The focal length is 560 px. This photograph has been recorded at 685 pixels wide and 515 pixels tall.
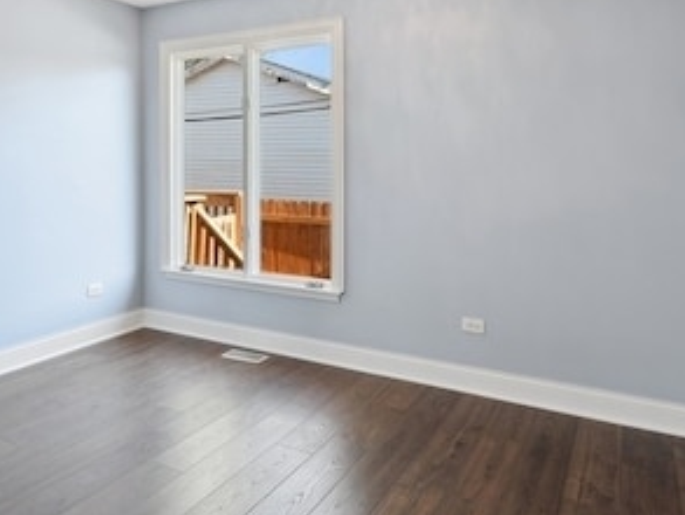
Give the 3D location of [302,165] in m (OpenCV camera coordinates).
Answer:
(-0.30, -0.68, 3.89)

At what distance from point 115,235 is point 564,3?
3.42 metres

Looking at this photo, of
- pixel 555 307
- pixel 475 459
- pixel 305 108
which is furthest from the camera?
pixel 305 108

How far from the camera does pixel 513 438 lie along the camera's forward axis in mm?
2919

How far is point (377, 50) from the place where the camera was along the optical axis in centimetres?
341

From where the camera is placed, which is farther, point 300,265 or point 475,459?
point 300,265

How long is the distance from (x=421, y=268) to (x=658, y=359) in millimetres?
1261

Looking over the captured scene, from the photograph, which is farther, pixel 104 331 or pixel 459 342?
pixel 104 331

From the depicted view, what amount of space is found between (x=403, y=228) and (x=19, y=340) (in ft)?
8.42

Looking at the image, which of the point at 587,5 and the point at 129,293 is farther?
the point at 129,293

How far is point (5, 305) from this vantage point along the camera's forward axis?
3446mm

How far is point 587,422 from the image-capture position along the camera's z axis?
10.3 ft

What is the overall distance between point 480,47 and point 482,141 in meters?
0.54

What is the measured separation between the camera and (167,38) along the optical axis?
13.4 ft

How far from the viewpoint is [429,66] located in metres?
3.30

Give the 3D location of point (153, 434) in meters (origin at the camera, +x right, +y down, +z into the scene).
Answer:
(-0.93, 0.82, 2.79)

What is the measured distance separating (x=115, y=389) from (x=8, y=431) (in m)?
0.63

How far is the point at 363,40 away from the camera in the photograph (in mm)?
3441

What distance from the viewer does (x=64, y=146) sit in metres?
3.69

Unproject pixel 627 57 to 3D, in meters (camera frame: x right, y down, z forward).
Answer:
(1.44, -1.04, 2.85)

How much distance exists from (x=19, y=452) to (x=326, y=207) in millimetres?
2225

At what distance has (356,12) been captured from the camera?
11.3 ft

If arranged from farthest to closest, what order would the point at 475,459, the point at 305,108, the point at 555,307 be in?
the point at 305,108
the point at 555,307
the point at 475,459
